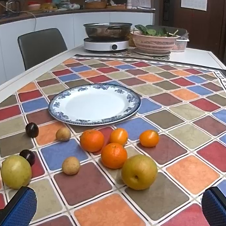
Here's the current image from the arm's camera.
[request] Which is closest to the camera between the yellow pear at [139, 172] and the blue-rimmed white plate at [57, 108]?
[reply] yellow pear
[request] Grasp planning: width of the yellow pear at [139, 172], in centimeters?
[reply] 4.6
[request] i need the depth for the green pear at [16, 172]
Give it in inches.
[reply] 9.8
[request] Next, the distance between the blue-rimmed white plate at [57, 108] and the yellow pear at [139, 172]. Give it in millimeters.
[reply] 282
